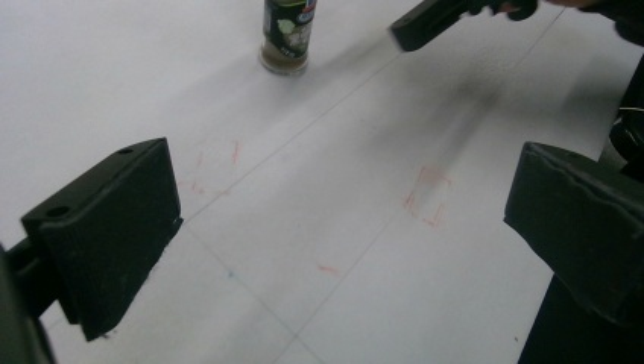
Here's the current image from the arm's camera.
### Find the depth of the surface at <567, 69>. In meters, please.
0.359 m or so.

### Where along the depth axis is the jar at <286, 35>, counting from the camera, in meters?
Roughly 0.243 m.

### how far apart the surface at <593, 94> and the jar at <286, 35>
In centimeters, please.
Straight line: 32.9 cm.

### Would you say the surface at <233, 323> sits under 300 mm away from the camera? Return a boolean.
True

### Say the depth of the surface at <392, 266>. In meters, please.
Close to 0.207 m.

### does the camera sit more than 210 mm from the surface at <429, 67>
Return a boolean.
True

